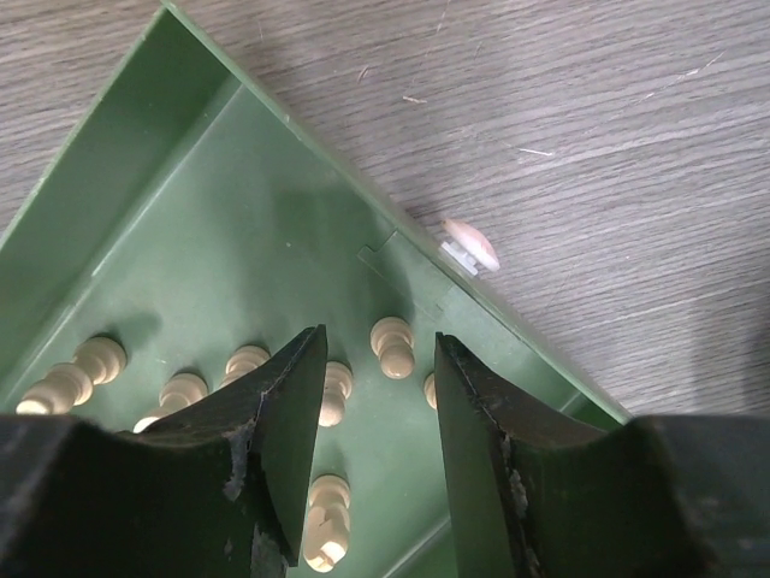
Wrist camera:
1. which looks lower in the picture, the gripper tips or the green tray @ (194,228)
In the picture, the gripper tips appear lower than the green tray @ (194,228).
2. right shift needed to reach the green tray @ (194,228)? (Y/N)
N
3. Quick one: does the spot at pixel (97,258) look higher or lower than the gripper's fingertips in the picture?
In the picture, the spot at pixel (97,258) appears higher than the gripper's fingertips.
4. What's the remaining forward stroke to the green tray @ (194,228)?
0.040 meters ahead.
